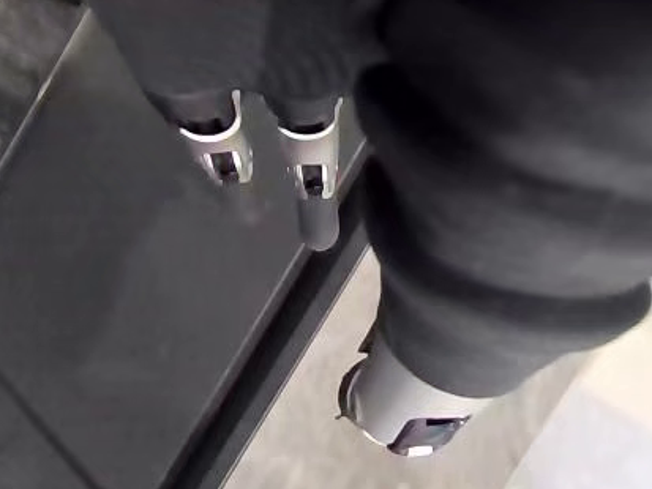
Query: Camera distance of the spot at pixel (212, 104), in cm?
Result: 10.8cm
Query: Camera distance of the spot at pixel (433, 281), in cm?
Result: 7.0cm
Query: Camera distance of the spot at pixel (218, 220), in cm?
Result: 33.0cm
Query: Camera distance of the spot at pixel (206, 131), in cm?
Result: 12.4cm
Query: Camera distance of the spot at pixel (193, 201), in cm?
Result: 34.5cm
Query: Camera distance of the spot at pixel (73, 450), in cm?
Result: 32.7cm
